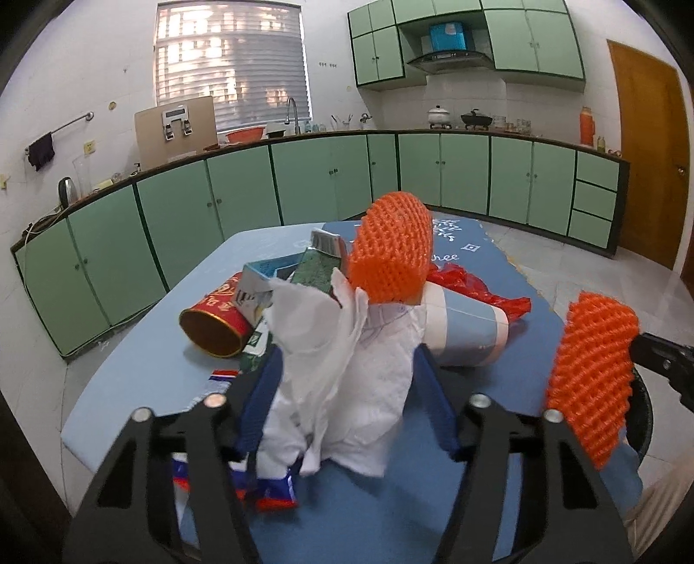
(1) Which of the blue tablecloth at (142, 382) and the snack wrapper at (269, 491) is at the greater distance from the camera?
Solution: the blue tablecloth
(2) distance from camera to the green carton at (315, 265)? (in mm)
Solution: 234 millimeters
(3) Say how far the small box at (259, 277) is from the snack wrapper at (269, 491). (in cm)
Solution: 16.1 centimeters
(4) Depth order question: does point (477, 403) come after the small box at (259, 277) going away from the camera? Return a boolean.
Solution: false
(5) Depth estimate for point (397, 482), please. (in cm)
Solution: 12.8 centimeters
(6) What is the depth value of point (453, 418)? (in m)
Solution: 0.068 meters
